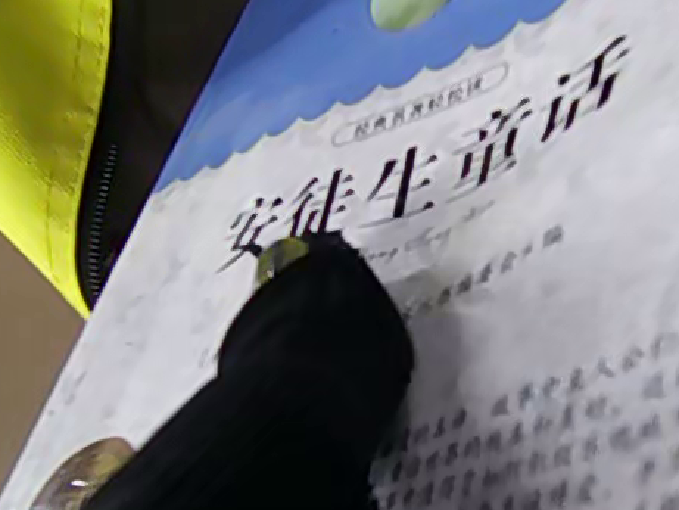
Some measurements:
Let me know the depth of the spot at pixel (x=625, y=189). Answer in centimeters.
The depth is 10.1 cm.
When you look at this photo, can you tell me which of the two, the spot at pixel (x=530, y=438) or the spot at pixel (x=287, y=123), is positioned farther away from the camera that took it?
The spot at pixel (x=287, y=123), I'd say.
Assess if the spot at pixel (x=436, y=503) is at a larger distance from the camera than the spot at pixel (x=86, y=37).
no
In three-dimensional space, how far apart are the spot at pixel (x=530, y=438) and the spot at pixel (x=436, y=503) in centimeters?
Close to 1.4 cm.
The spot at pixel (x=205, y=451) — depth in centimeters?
The depth is 7.6 cm.
